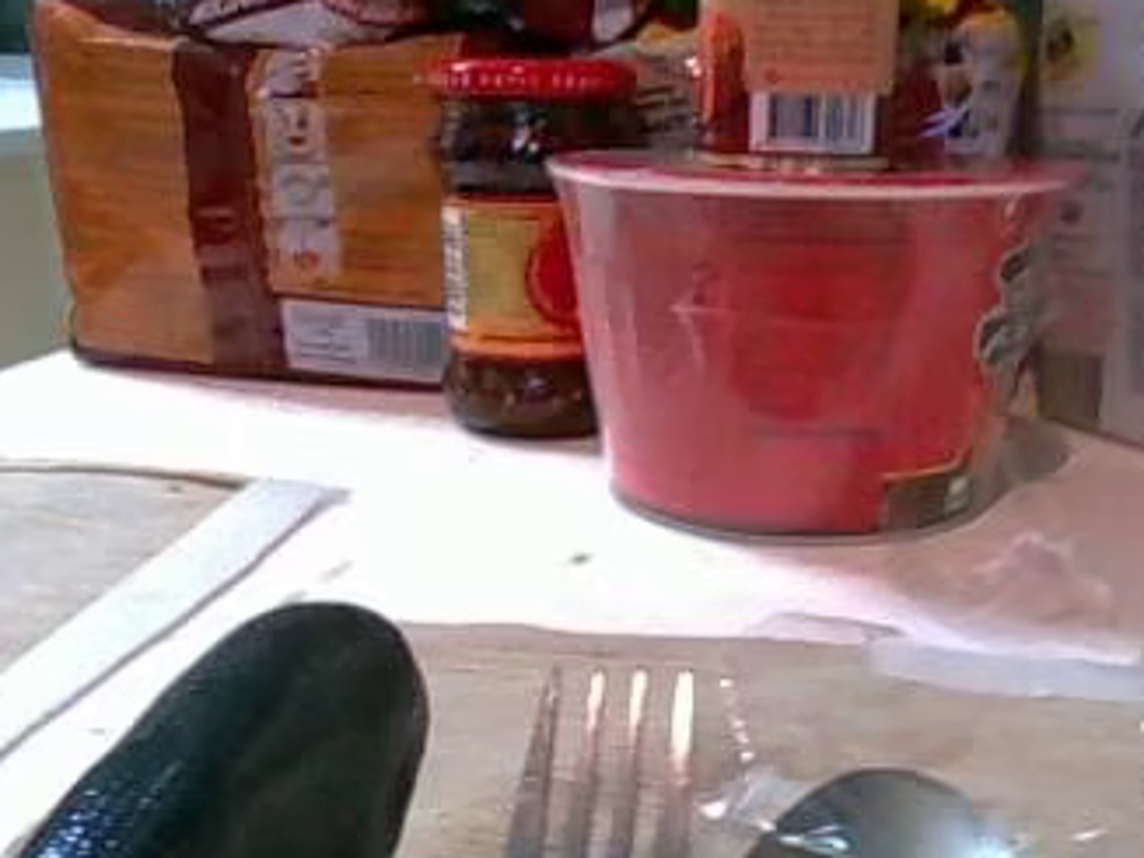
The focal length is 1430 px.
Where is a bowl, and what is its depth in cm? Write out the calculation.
Position in the image: (806, 341)
Opposite edges: (587, 339), (1027, 353)
Size in the image = sqrt((1027 - 587)^2 + (353 - 339)^2) = 440 px
True size ≈ 10.9 cm
Depth = focal length * true size / size in the image = 1430 * 10.9 / 440 = 35.4 cm
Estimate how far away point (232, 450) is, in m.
0.423
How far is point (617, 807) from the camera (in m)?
0.216
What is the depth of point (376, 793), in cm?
9.4
